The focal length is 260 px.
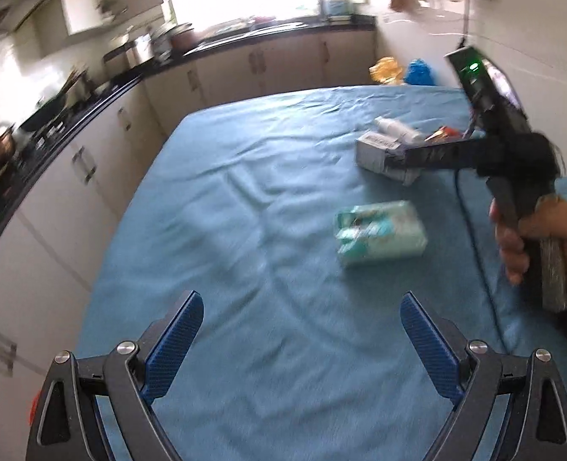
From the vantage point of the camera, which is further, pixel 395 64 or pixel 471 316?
pixel 395 64

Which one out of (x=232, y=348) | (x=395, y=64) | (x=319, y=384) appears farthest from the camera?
(x=395, y=64)

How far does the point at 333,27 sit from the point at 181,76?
2.992 feet

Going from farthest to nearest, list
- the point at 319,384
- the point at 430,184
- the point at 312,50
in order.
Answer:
the point at 312,50
the point at 430,184
the point at 319,384

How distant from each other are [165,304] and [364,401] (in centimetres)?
18.5

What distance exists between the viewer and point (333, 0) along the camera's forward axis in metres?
1.200

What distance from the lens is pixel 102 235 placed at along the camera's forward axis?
901 millimetres

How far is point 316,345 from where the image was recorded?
0.577 ft

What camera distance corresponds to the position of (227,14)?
4.525 feet

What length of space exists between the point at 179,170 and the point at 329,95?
1.104 ft

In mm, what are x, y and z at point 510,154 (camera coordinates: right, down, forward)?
(156, -51, 122)

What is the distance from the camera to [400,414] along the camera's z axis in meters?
0.128

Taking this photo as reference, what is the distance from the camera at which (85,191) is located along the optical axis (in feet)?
2.664

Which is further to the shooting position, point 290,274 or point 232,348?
point 290,274

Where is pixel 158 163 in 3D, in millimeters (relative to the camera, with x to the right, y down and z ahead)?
(-219, -114, 403)

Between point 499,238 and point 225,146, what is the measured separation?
38.5 centimetres

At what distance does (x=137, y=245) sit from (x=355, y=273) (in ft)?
0.801

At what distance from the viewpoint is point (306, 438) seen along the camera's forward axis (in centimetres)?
13.0

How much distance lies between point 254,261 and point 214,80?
4.684 feet

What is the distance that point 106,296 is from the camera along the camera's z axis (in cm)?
22.9

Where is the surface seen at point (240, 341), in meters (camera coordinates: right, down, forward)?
(-0.034, 0.086, 0.187)

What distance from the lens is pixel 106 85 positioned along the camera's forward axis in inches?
45.37

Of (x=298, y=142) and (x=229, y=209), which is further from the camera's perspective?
(x=298, y=142)
